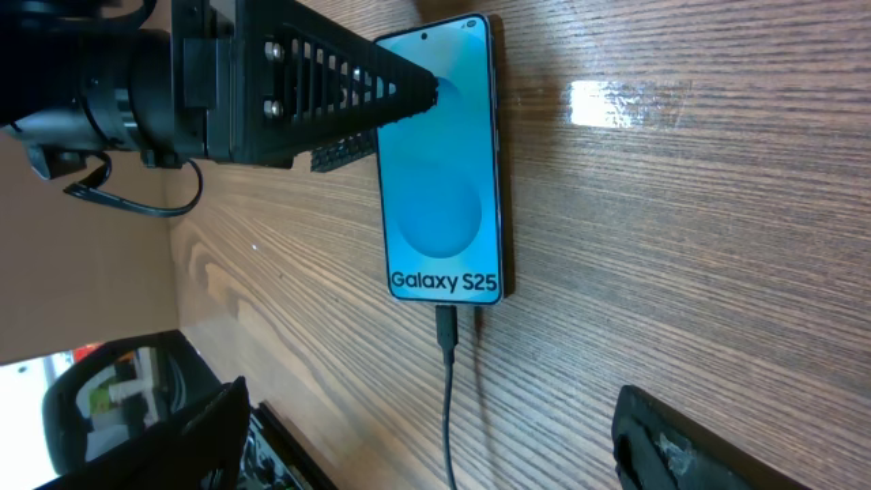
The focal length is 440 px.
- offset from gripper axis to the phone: right: 0 in, then up: 1 in
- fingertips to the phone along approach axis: 6 in
